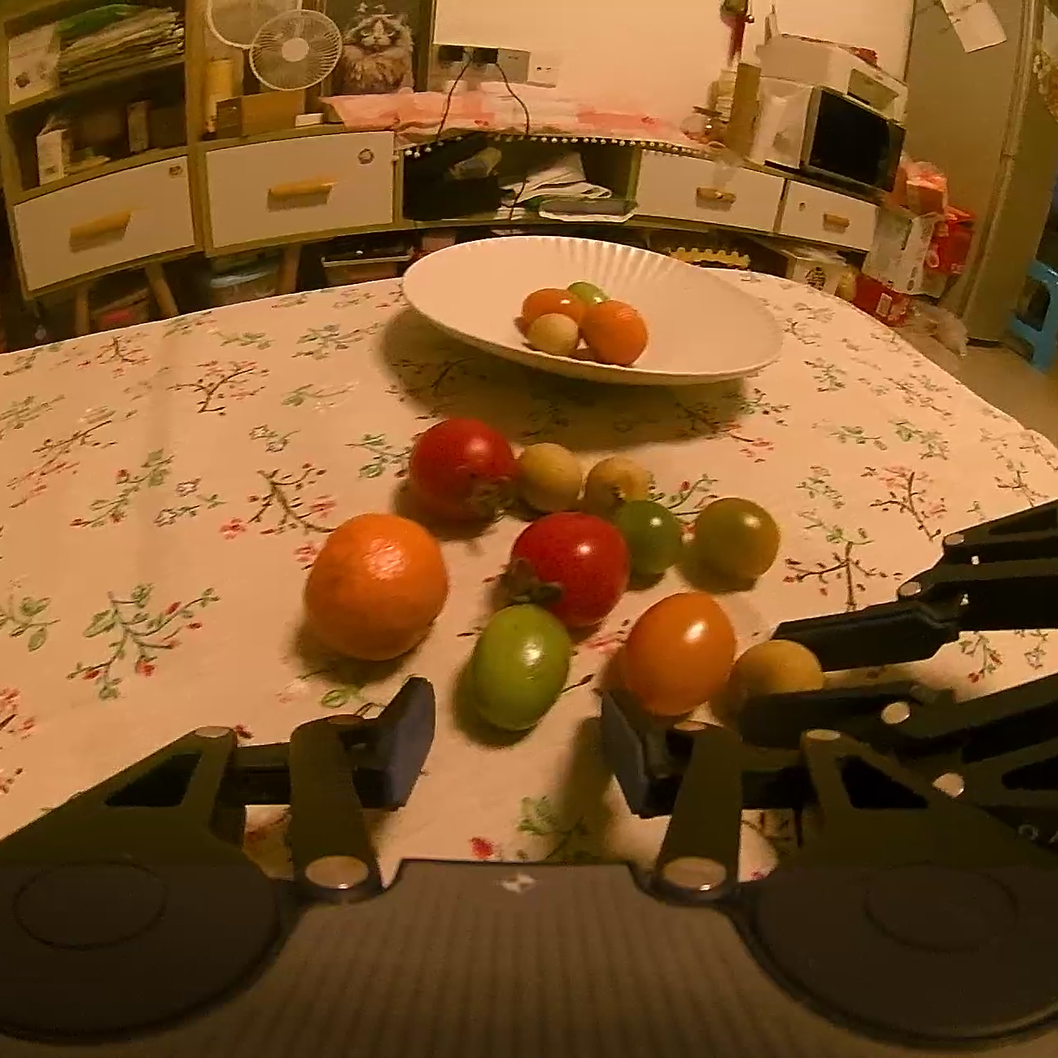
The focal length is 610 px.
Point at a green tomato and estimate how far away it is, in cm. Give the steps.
Pixel: (522, 666)
Opposite edges: (486, 723), (549, 612)
Apparent size = √((549 - 486)² + (723 - 612)²) = 128 px
True size ≈ 3.5 cm
Distance from the camera = focal length × true size / apparent size = 610 × 3.5 / 128 = 16.7 cm
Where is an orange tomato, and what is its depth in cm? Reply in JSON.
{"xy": [679, 652], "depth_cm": 16.0}
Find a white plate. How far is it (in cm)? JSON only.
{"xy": [707, 351], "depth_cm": 31.7}
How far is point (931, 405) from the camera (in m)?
0.344
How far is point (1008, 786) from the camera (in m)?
0.084
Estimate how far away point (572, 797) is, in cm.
15.1
